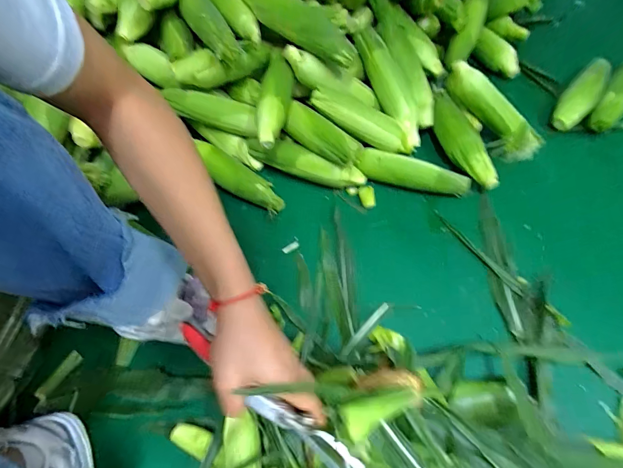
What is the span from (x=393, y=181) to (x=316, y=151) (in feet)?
0.50

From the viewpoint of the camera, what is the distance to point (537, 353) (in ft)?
1.40

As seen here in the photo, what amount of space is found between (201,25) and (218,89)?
0.10 m

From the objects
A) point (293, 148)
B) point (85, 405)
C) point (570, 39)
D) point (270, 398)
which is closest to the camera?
point (270, 398)

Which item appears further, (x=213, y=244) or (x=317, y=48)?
(x=317, y=48)

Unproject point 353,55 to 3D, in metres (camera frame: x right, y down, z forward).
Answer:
(0.069, -0.292, 0.522)

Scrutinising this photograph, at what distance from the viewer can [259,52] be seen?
57.0cm

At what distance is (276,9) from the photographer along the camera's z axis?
532 mm

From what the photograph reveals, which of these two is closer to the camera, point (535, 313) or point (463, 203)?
point (535, 313)

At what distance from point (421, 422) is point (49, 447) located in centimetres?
41.2

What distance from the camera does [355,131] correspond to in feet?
1.87

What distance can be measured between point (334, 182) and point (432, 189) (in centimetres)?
18.0

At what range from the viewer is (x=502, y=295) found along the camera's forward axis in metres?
0.49

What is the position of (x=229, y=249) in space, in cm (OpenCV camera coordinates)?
(-7.0, 1.3, 27.2)

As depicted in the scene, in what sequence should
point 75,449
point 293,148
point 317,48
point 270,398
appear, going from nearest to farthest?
point 270,398 → point 75,449 → point 317,48 → point 293,148

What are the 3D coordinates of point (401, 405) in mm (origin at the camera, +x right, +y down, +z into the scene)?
(87, 165, 307)

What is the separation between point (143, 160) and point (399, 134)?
438 millimetres

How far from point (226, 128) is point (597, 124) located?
73.3cm

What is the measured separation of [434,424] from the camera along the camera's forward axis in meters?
0.34

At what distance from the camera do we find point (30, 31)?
0.632 ft

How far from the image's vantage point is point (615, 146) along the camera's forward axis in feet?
2.06

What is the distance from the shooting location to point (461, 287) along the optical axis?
52.9 centimetres

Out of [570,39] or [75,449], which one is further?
[570,39]
